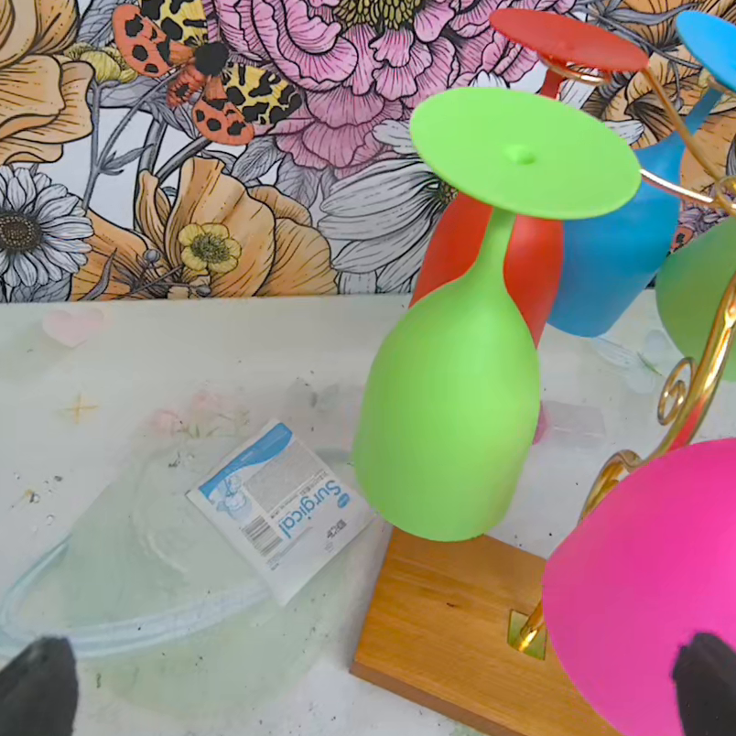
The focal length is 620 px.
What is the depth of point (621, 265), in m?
0.350
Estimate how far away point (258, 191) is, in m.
0.589
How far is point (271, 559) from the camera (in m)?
0.442
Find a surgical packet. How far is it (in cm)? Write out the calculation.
Pixel: (276, 506)
Endpoints: (231, 455), (329, 560)
Apparent span = sqrt((329 - 231)^2 + (560 - 455)^2) = 144 px
Real span ≈ 10.9 cm
Depth = focal length * real span / apparent span = 620 * 10.9 / 144 = 46.9 cm
